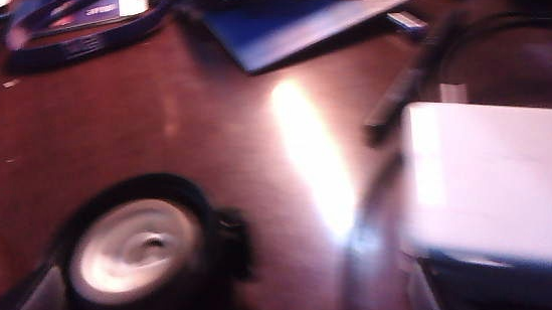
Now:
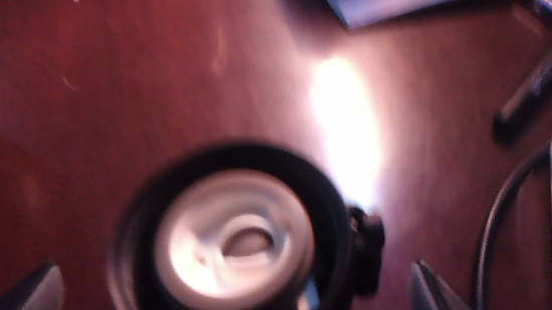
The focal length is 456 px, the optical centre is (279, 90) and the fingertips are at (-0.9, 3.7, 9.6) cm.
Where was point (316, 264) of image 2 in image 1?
[197, 257]
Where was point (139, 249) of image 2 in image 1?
[60, 274]
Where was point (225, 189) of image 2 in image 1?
[127, 216]
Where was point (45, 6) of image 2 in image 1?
out of view
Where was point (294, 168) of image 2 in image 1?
[180, 190]
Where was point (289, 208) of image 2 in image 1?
[175, 220]
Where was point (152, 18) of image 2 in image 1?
[82, 91]
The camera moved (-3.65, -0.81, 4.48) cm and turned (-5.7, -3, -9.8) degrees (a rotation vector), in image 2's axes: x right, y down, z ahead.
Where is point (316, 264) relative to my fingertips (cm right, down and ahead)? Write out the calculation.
Match in image 1: (197, 257)
Lens distortion: small
Without the rotation = (197, 257) rotated by (5.7, 3, 9.8) degrees = (201, 193)
Parallax in x = 201 - 316 = -115 px
Pixels from centre = 201 - 279 = -78 px
Depth = (focal length × move right - pixels from centre × move ahead) / parallax = (456 × (-3.65) - (-78) × 4.48) / (-115) = (-1664.4 - (-349.44)) / (-115) = -1314.96 / (-115) = 11.4 cm
Right of the camera = (x - centre x) × depth / focal length = (316 - 279) × 11.4 / 456 = 0.9 cm
Down from the camera = (y - centre y) × depth / focal length = (264 - 90) × 11.4 / 456 = 4.4 cm
From the fingertips = (right, down, depth) - fingertips = (0.9, 4.4, 11.4) - (-0.9, 3.7, 9.6) = (1.8, 0.7, 1.8) cm
Would the fingertips close on that exact spot? maybe
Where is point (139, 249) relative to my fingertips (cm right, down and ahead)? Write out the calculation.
Match in image 1: (60, 274)
Lens distortion: small
Without the rotation = (60, 274) rotated by (5.7, 3, 9.8) degrees = (72, 184)
Parallax in x = 72 - 139 = -67 px
Pixels from centre = 72 - 279 = -207 px
Depth = (focal length × move right - pixels from centre × move ahead) / parallax = (456 × (-3.65) - (-207) × 4.48) / (-67) = (-1664.4 - (-927.36)) / (-67) = -737.04 / (-67) = 11.0 cm
Right of the camera = (x - centre x) × depth / focal length = (139 - 279) × 11.0 / 456 = -3.4 cm
Down from the camera = (y - centre y) × depth / focal length = (249 - 90) × 11.0 / 456 = 3.8 cm
From the fingertips = (right, down, depth) - fingertips = (-3.4, 3.8, 11.0) - (-0.9, 3.7, 9.6) = (-2.5, 0.1, 1.4) cm
Would the fingertips close on that exact spot? maybe
